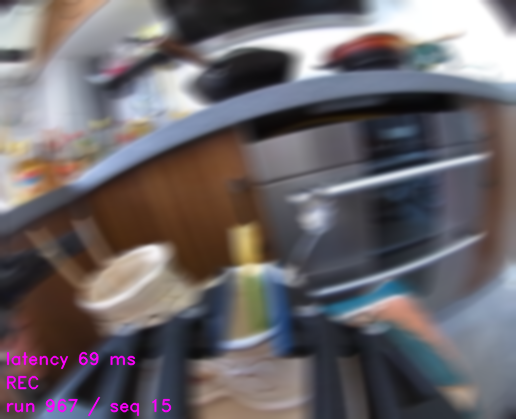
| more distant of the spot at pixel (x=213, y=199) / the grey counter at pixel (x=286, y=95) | The spot at pixel (x=213, y=199) |
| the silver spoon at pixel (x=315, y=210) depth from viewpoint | 0.126 m |
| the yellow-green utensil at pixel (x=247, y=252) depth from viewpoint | 0.136 m |
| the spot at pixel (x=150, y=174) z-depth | 0.395 m |
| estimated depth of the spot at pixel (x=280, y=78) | 0.548 m |
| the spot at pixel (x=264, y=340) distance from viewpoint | 0.098 m |
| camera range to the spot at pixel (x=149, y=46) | 0.660 m |
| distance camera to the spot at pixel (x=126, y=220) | 0.435 m |
